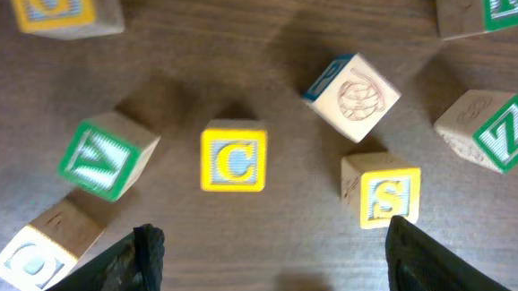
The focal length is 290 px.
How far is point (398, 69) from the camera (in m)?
0.166
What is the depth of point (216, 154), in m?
0.135
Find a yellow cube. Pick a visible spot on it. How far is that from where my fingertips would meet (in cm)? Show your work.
Where the fingertips would meet: at (261, 239), depth ≈ 9.5 cm
Yellow cube: at (233, 139), depth ≈ 13.4 cm
Forward = object depth - fingertip depth = 13.4 - 9.5 = 3.9 cm
Right of the fingertips ≈ -1.3 cm
Down from the fingertips ≈ -3.2 cm
Total distance = √(forward² + right² + down²) = √(3.9² + (-1.3)² + (-3.2)²) = 5.2 cm
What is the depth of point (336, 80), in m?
0.135
